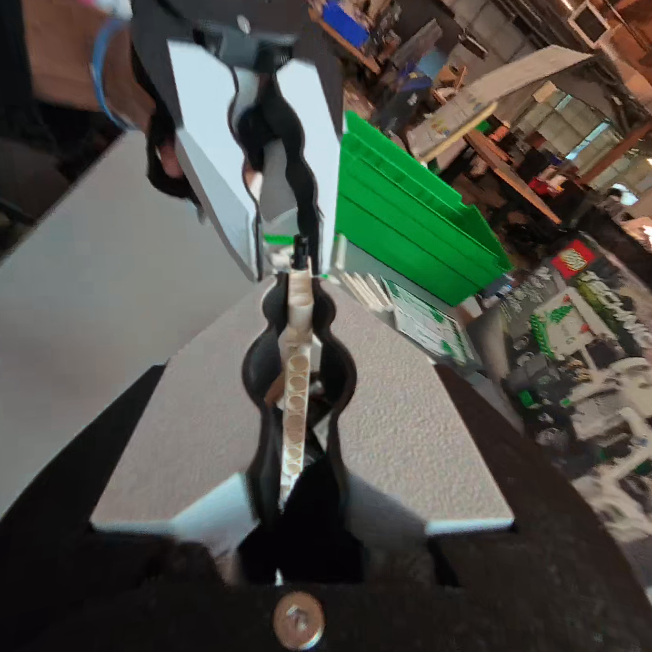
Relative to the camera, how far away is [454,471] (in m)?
0.07

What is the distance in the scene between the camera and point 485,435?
0.261ft

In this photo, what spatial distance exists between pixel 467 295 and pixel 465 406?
593mm

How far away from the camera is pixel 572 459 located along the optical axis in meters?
0.45

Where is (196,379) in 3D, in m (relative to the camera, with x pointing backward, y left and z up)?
(-0.090, 0.028, -0.012)

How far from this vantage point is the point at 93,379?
234mm

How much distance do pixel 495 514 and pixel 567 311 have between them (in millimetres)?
525

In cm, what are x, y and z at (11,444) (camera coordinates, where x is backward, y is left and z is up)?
(-18.9, 14.5, -5.5)

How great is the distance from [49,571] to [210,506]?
0.02 m

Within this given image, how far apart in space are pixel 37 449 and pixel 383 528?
0.20 metres

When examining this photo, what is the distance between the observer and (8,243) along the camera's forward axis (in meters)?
1.04

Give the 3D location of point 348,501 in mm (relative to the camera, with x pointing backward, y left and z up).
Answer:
(-70, -4, -29)

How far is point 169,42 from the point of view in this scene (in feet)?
0.56

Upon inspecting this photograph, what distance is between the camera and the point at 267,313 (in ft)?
0.38

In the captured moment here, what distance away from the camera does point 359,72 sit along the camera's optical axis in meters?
2.80

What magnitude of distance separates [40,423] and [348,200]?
43.7cm

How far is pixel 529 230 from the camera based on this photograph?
4.81m
